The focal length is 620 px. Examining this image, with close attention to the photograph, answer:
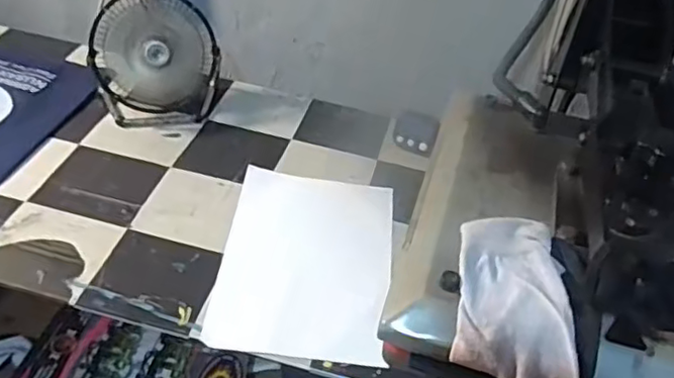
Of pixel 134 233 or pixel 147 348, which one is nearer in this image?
pixel 134 233

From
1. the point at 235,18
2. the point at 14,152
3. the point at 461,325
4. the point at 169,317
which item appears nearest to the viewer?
the point at 461,325

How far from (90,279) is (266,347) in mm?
232

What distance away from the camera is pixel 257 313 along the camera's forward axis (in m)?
0.726

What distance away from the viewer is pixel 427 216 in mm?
589

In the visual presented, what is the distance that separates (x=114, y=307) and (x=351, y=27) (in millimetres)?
614

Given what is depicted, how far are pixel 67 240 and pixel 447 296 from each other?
1.694 feet

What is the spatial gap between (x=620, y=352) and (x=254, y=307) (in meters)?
0.406

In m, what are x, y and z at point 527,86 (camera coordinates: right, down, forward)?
(0.319, -0.171, 1.033)

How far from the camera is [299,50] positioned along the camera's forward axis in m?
1.131

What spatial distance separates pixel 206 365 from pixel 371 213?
1.443ft

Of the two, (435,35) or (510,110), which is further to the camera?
(435,35)

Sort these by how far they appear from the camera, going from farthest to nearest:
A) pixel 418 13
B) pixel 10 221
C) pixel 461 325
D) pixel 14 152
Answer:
pixel 418 13 > pixel 14 152 > pixel 10 221 > pixel 461 325

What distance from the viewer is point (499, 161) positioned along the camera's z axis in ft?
2.157

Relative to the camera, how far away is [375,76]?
1098 millimetres

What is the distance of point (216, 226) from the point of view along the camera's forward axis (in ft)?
2.706

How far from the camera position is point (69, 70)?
3.503 ft

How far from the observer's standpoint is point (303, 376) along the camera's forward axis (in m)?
1.130

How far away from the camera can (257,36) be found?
114.0 centimetres

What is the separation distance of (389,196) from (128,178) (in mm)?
369

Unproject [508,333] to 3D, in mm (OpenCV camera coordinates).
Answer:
(134, 112, 481)

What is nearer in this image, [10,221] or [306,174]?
[10,221]

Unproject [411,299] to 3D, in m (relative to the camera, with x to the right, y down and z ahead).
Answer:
(0.062, 0.092, 0.514)
